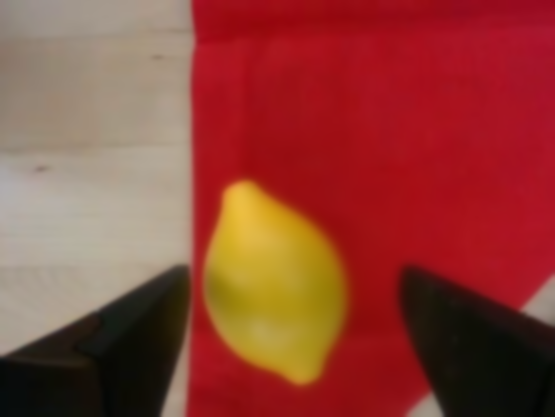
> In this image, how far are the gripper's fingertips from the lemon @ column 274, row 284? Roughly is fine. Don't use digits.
One centimetre.
